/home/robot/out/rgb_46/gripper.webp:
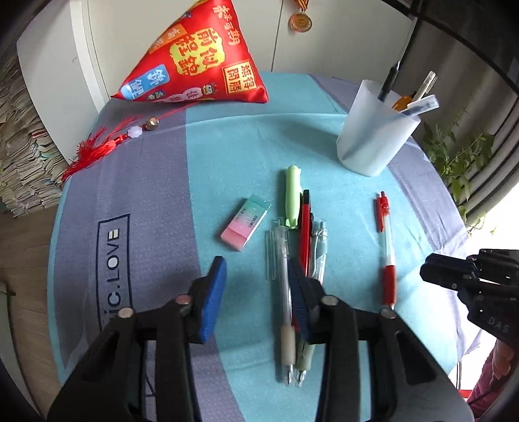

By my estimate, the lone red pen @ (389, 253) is 6.6 inches from the camera.
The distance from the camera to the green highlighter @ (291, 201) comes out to 6.8 inches.
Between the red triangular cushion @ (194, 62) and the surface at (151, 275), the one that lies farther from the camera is the red triangular cushion @ (194, 62).
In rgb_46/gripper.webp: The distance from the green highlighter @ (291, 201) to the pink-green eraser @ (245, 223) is 1.8 inches.
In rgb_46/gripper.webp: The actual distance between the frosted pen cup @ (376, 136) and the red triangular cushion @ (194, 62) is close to 8.5 inches.
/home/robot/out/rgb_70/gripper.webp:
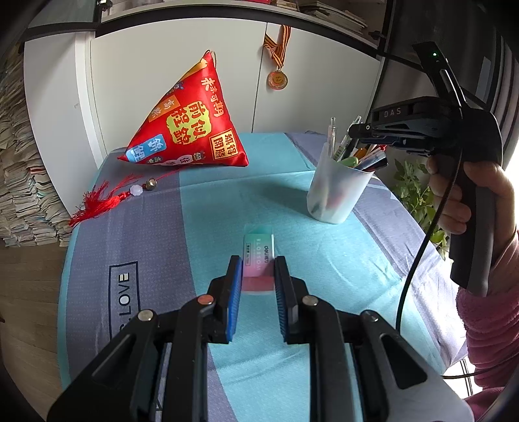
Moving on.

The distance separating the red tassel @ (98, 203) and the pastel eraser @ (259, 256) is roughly 10.8 inches.
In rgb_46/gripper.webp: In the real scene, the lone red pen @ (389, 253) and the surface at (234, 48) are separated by 11.6 inches, point to point.
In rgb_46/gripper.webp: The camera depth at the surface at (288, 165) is 8.2 inches.
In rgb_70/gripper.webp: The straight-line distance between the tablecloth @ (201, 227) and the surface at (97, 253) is 5.7 inches.
